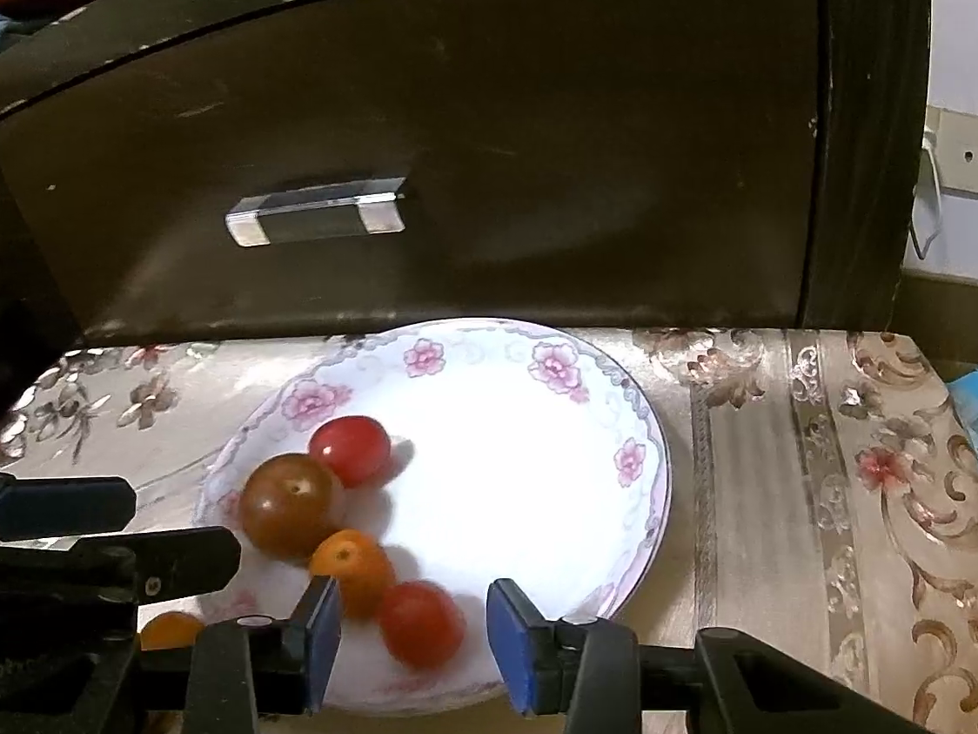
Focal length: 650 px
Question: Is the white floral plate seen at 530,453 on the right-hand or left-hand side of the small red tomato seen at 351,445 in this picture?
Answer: right

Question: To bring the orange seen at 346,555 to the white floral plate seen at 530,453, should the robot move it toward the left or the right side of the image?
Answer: right

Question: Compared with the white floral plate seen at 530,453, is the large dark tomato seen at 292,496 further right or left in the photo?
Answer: left

